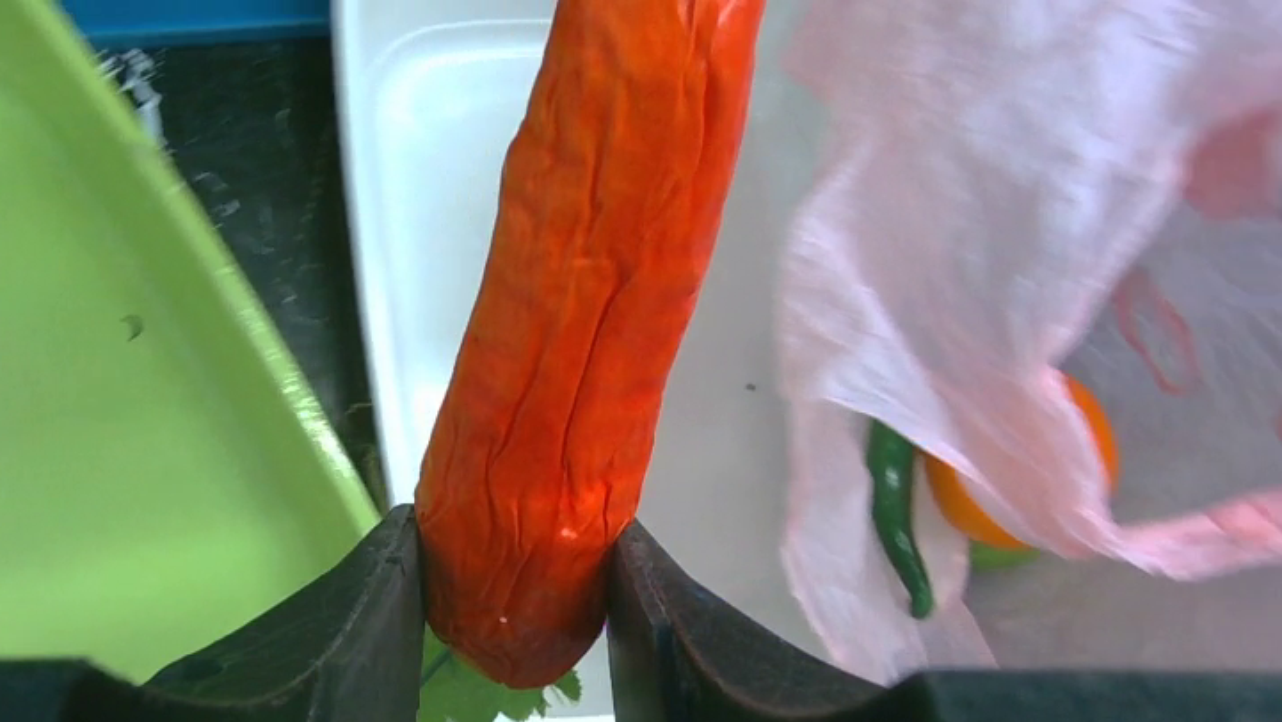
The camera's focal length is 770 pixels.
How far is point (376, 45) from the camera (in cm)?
35.7
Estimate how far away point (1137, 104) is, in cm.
19.5
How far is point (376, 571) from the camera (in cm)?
10.6
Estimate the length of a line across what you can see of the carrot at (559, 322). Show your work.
Actual size ~ 2.8 cm
Edge pixels: (476, 300), (674, 353)
Apparent size = sqrt((674 - 476)**2 + (353 - 300)**2) = 205 px
